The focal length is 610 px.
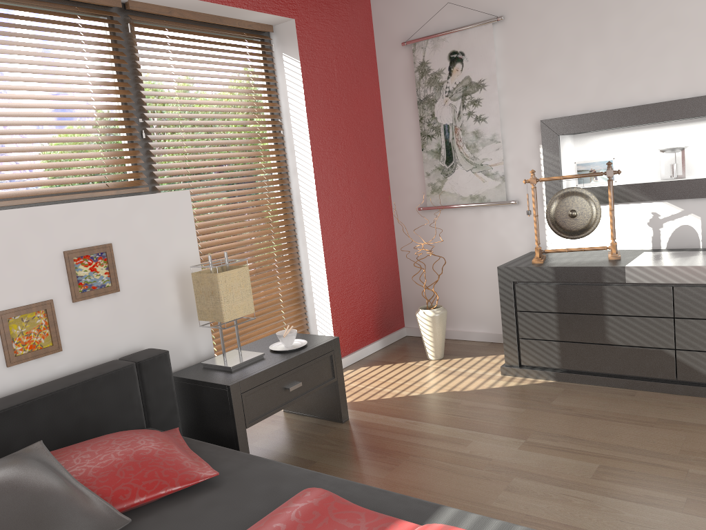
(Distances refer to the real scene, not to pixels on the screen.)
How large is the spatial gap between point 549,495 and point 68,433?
1.70m

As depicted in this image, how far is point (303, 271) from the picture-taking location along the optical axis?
3.83 m

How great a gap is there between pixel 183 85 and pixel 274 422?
1.77 metres

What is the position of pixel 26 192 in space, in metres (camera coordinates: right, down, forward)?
(-1.33, -0.29, 2.49)

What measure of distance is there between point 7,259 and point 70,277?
23 cm

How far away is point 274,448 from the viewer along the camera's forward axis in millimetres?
2779

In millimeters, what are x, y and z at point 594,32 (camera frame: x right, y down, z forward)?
(1311, -1258, 3316)

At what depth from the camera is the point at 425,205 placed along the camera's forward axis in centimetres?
414

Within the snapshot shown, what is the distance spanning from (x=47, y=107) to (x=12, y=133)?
19 cm

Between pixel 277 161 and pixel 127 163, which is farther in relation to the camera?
pixel 277 161

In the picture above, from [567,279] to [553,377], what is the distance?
0.53m

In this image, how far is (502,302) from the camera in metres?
3.32

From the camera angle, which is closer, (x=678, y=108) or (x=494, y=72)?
(x=678, y=108)

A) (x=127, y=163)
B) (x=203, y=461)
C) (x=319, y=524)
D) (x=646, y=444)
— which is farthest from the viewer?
(x=127, y=163)

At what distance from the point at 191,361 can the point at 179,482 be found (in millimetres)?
1057

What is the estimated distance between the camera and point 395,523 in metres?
1.49

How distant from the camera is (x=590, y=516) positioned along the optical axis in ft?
6.53

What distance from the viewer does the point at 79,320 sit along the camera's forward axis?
93.6 inches

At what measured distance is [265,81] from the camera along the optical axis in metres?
3.55

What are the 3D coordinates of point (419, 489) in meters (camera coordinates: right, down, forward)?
(0.25, 0.84, 2.28)

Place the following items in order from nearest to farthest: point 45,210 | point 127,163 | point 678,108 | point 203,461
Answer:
point 203,461, point 45,210, point 127,163, point 678,108

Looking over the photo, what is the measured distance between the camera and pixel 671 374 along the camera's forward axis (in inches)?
113

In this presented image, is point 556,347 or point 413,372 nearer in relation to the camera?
point 556,347
